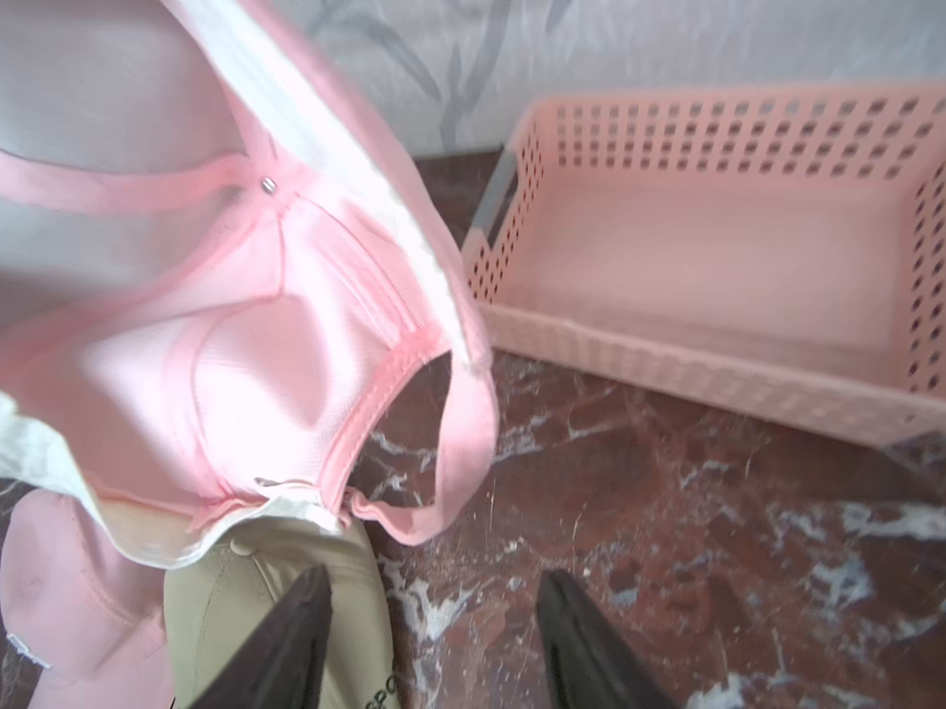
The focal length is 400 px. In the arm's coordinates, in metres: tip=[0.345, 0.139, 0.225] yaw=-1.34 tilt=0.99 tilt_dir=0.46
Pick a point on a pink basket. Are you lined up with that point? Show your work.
Pink basket: at (745, 249)
Going straight down, the gripper lands at: (537, 586)
Gap right in the picture ≈ 0.190 m
Gap up in the picture ≈ 0.223 m
Picture right, in the arm's axes = (cos(yaw), sin(yaw)) = (cos(-1.34), sin(-1.34)) = (0.229, -0.973)
Picture up, in the arm's axes = (-sin(yaw), cos(yaw)) = (0.973, 0.229)
Move = gap right × picture right + gap up × picture up = 0.190 × (0.229, -0.973) + 0.223 × (0.973, 0.229) = (0.260, -0.134) m
Goal = tip + move = (0.345, 0.139) + (0.260, -0.134) = (0.605, 0.005) m
Distance to move = √(0.260² + (-0.134)²) = 0.292 m
Lined up (within 0.02 m)? 0.292 ≥ 0.02, so no
